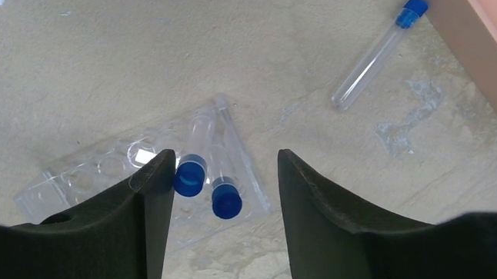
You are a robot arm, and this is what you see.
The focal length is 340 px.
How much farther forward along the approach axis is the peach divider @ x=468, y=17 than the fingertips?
3.2 in

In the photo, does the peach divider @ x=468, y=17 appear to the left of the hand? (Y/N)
N

